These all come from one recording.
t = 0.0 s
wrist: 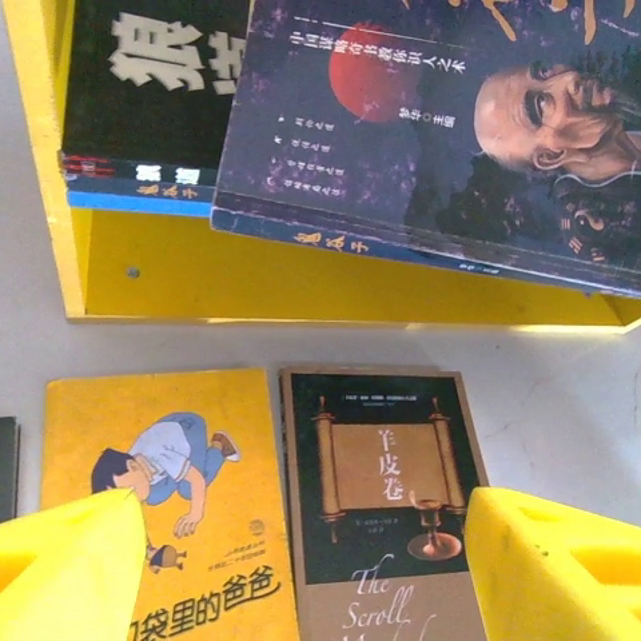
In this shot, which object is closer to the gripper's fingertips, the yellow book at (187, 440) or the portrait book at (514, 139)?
The portrait book
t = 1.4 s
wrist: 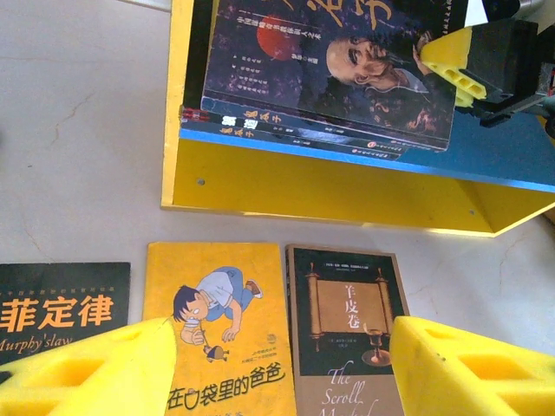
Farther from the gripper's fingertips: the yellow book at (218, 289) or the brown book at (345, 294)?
The brown book
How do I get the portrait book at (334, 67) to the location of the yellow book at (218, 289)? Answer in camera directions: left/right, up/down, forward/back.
Left: 10.7 cm; down: 19.9 cm; forward: 8.0 cm
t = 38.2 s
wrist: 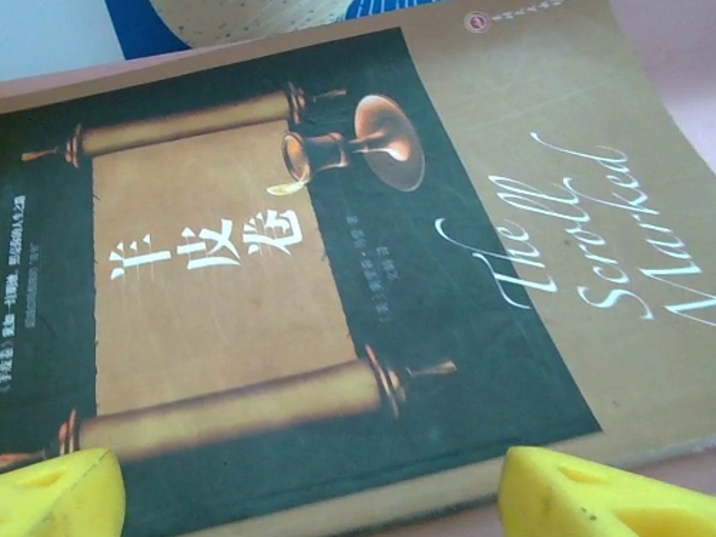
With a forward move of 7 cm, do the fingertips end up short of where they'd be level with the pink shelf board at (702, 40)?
Yes
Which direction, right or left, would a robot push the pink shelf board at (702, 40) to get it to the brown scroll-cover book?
Left
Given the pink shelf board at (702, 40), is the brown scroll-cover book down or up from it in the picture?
Down
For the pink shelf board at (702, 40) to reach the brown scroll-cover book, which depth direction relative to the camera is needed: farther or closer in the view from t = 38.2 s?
Closer
